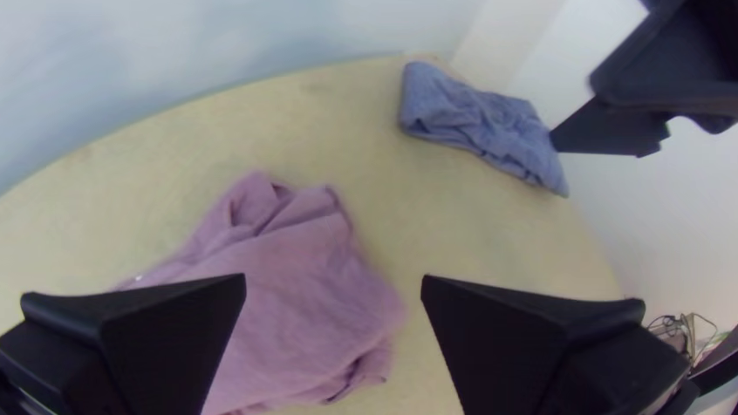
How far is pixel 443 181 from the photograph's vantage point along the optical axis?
0.355 meters

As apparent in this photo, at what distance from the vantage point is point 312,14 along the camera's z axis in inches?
14.18

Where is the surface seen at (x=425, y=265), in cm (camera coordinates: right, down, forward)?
(5.6, 5.6, 28.9)

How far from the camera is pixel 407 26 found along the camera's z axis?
1.737 ft

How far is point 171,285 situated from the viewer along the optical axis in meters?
0.067

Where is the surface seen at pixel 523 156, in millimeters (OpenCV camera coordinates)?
(222, -71, 385)

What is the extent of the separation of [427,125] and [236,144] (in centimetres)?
22.6

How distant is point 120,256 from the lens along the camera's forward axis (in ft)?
0.616

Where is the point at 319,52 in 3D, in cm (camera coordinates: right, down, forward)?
(-7.3, -25.0, 43.4)

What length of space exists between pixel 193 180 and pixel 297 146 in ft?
0.377

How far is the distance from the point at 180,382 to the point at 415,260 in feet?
0.819

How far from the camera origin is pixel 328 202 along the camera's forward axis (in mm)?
240

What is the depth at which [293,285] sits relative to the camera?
0.190m

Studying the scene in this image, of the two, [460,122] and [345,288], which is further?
[460,122]

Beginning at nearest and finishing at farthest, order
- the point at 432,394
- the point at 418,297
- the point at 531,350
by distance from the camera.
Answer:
the point at 531,350, the point at 432,394, the point at 418,297

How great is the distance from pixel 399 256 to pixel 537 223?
24.0 cm

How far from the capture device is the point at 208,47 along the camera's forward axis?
28.9cm

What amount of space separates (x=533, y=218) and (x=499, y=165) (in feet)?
0.299

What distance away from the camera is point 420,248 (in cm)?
29.6

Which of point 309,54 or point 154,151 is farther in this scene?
point 309,54

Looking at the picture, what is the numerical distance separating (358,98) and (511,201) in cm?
25.0

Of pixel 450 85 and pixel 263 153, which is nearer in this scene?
pixel 263 153

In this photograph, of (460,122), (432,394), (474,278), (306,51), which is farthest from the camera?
(306,51)
